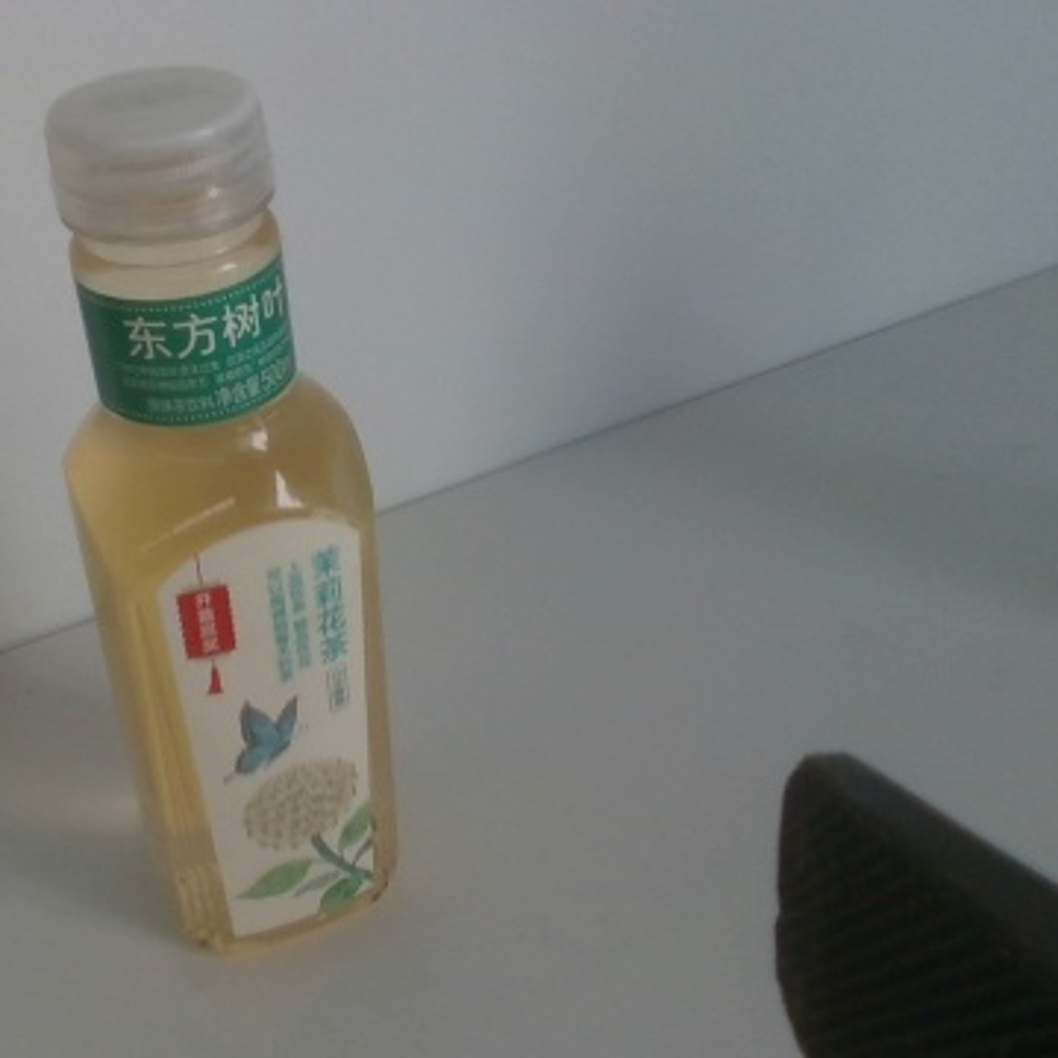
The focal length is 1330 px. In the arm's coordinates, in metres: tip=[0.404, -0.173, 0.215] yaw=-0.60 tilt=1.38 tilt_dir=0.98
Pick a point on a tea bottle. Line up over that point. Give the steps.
Tea bottle: pixel (218, 530)
Where the gripper would land: below the picture
Error right in the picture ≈ -0.029 m
Error up in the picture ≈ 0.129 m
Picture right, in the arm's axes = (cos(yaw), sin(yaw)) = (cos(-0.60), sin(-0.60)) = (0.825, -0.565)
Picture up, in the arm's axes = (-sin(yaw), cos(yaw)) = (0.565, 0.825)
Move = error right × picture right + error up × picture up = -0.029 × (0.825, -0.565) + 0.129 × (0.565, 0.825) = (0.049, 0.123) m
New position = tip + move = (0.404, -0.173) + (0.049, 0.123) = (0.453, -0.050) m
Distance to move = √(0.049² + 0.123²) = 0.132 m
Lined up before moving (within 0.02 m)? 0.132 ≥ 0.02, so no
